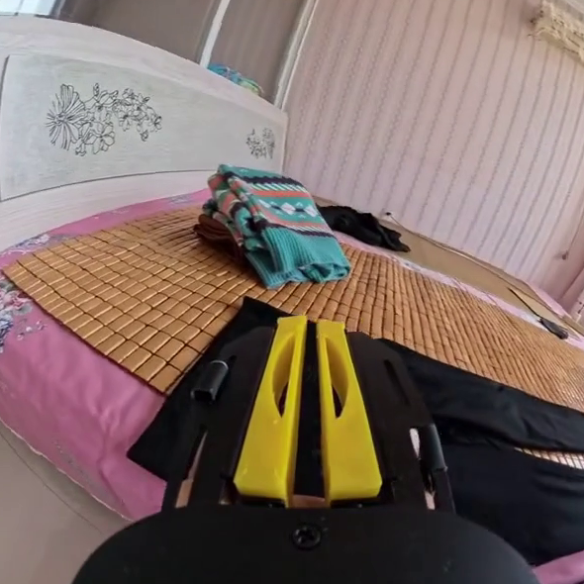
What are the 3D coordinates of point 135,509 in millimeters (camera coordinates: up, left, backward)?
(-255, 199, -242)

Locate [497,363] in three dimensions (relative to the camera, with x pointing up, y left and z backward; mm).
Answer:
(-184, -550, -602)

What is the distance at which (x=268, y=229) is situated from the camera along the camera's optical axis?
24.12 inches

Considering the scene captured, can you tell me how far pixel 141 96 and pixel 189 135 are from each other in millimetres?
346

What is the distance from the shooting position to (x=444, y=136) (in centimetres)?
186.5

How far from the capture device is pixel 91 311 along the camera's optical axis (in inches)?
16.58

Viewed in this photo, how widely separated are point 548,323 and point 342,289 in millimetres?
1265

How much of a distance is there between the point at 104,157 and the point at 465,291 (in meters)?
1.480

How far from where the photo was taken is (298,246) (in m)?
0.646

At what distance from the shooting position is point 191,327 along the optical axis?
458 millimetres

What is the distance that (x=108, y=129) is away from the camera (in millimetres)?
726

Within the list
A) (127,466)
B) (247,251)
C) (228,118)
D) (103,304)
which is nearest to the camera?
(127,466)

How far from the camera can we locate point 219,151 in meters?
1.397

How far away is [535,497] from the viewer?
24.0cm

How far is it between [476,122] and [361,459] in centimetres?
264.4

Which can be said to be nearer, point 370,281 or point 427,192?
point 370,281

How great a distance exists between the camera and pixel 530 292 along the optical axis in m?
1.603

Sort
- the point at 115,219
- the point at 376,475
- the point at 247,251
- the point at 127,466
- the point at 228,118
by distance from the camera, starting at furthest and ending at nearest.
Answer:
the point at 228,118 → the point at 115,219 → the point at 247,251 → the point at 127,466 → the point at 376,475

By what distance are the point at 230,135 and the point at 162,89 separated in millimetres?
599

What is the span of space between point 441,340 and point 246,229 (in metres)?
0.549

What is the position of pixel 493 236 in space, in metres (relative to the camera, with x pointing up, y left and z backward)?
(0.529, -1.741, -2.018)

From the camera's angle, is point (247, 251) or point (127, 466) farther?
point (247, 251)

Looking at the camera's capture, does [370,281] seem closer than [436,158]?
Yes
